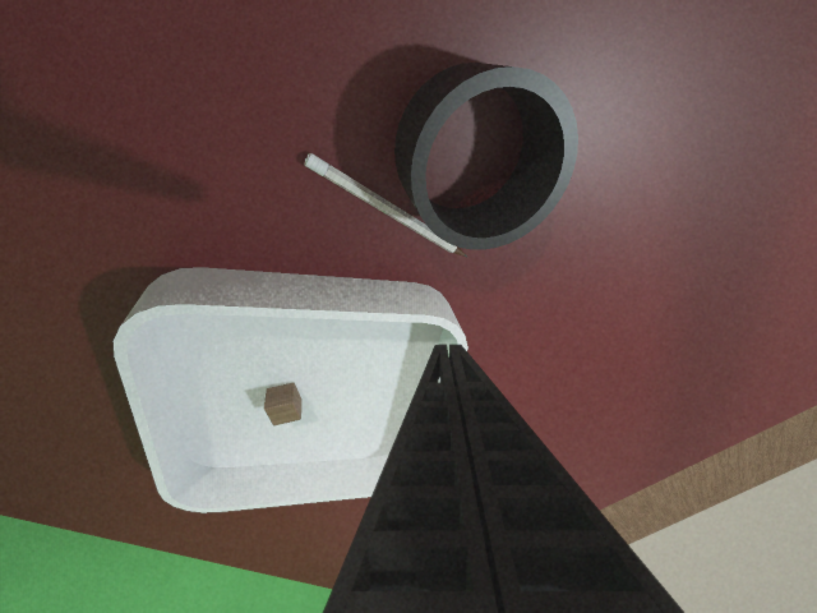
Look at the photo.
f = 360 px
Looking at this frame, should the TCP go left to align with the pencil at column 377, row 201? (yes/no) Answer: yes
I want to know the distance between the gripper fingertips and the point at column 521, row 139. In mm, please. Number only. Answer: 171
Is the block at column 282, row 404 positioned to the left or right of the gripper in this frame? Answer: left
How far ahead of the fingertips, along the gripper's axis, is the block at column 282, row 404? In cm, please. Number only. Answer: 12.8
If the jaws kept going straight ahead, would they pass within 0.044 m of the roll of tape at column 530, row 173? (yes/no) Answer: no
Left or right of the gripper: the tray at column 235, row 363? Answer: left
